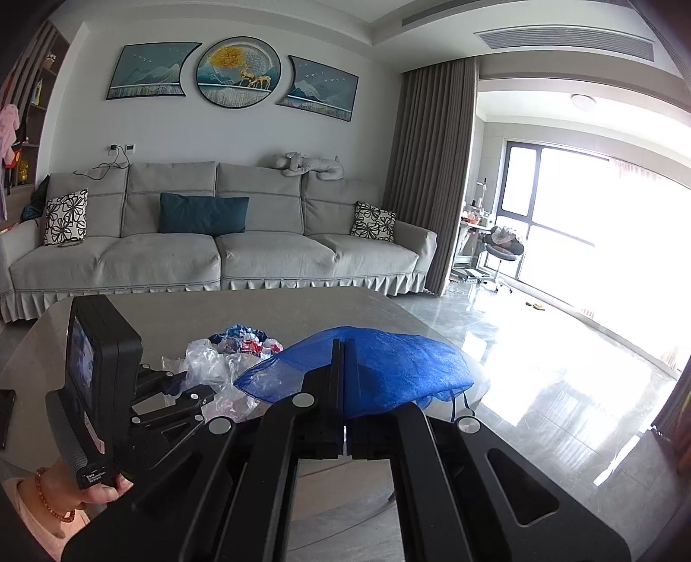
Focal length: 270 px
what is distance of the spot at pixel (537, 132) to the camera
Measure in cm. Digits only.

258.5

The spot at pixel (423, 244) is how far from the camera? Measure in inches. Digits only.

81.6

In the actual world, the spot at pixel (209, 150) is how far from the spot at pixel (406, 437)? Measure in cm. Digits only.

230.5

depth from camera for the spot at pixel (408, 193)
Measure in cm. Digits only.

250.3

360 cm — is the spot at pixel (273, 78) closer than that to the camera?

yes

